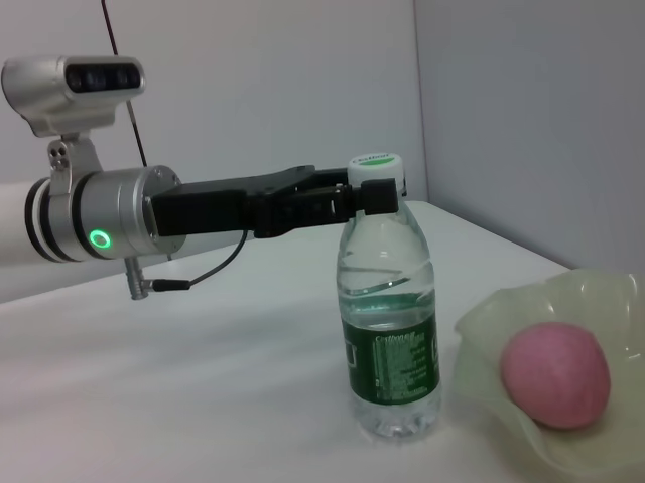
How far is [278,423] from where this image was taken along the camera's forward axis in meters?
0.437

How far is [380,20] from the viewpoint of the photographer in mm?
763

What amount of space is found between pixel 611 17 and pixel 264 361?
15.33 inches

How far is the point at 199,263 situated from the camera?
737 mm

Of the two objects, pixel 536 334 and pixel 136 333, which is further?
pixel 136 333

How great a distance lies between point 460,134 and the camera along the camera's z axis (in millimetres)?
748

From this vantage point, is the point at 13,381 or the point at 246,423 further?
the point at 13,381

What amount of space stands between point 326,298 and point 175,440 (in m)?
0.222

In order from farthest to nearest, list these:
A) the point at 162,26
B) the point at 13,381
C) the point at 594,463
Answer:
the point at 162,26 → the point at 13,381 → the point at 594,463

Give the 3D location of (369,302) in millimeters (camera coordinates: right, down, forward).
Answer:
(24, 36, 373)

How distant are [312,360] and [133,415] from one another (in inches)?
5.69

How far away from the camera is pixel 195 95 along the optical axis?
71.3 centimetres

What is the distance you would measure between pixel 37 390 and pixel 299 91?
0.446 meters

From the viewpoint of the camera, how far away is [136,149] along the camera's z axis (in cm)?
71.2

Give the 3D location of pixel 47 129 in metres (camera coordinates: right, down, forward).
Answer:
(-0.171, -0.069, 0.374)

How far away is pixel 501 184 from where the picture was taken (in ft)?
2.270

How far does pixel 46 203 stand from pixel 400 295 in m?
0.229

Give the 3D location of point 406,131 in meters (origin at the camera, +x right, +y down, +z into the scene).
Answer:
(0.105, -0.152, 0.830)

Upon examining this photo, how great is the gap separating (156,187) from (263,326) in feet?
0.736

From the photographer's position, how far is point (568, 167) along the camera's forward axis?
57.4 cm

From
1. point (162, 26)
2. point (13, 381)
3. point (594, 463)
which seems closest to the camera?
point (594, 463)

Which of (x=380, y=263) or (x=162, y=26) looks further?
(x=162, y=26)

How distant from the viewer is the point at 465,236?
2.346 ft
